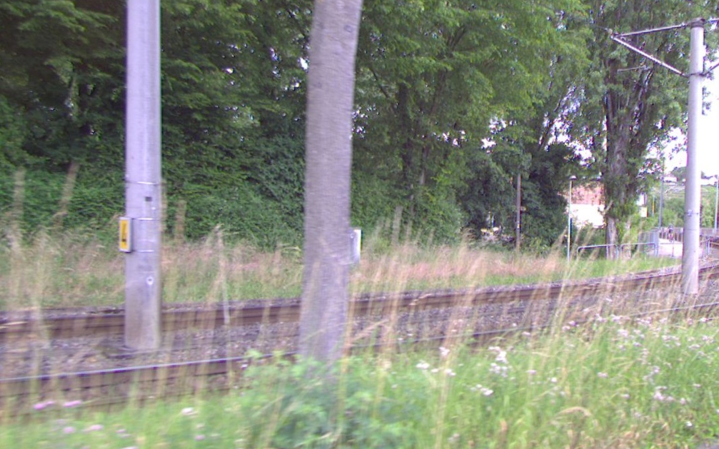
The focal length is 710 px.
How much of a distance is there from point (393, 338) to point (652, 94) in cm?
2590

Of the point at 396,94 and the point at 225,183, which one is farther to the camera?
the point at 396,94

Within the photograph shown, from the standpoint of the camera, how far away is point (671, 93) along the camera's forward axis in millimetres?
29822

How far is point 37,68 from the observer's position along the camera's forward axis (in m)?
17.3

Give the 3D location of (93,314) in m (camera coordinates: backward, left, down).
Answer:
(-11.24, 3.99, 1.32)

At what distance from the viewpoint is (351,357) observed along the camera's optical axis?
8.57 metres

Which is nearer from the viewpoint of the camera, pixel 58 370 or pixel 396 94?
pixel 58 370

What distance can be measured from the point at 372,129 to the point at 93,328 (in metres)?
17.1

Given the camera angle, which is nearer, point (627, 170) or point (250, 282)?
point (250, 282)

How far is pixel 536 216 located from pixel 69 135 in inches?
948

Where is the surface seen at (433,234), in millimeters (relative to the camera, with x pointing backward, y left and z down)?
(-24334, -2566, 336)

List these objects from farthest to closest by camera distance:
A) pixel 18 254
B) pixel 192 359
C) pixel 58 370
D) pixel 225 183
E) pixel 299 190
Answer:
pixel 299 190, pixel 225 183, pixel 18 254, pixel 192 359, pixel 58 370

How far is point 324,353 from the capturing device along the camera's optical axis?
28.3ft

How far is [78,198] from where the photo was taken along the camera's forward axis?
16345mm

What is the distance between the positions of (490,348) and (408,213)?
14440 millimetres

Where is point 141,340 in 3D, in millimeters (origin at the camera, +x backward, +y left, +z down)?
(-8657, 2537, 1319)

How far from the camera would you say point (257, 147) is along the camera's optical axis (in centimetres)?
1920

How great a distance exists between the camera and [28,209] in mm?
15867

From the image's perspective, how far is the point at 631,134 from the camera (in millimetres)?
34308

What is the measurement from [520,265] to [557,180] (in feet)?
63.7

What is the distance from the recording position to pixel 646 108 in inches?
1279

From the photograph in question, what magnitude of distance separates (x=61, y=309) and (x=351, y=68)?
9637 mm

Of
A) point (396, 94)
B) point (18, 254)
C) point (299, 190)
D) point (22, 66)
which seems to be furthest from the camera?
point (396, 94)
